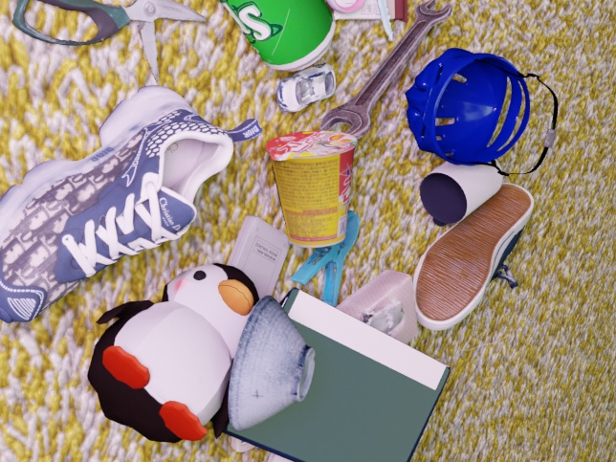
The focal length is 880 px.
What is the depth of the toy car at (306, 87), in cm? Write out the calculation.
Edges: (277, 101), (334, 75)
Actual size ~ 7.1 cm
Apparent size = sqrt((334 - 277)**2 + (101 - 75)**2) = 63 px
Distance = focal length * actual size / apparent size = 880 * 7.1 / 63 = 99.2 cm
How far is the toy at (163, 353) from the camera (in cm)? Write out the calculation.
Edges: (191, 268), (191, 441)
Actual size ~ 17.2 cm
Apparent size = 441 - 268 = 173 px
Distance = focal length * actual size / apparent size = 880 * 17.2 / 173 = 87.5 cm
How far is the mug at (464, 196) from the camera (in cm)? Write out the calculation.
Edges: (428, 213), (493, 166)
Actual size ~ 11.4 cm
Apparent size = sqrt((493 - 428)**2 + (213 - 166)**2) = 80 px
Distance = focal length * actual size / apparent size = 880 * 11.4 / 80 = 125.4 cm
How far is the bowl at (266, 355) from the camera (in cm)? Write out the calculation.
Edges: (275, 299), (233, 430)
Actual size ~ 13.5 cm
Apparent size = sqrt((275 - 233)**2 + (430 - 299)**2) = 138 px
Distance = focal length * actual size / apparent size = 880 * 13.5 / 138 = 86.1 cm
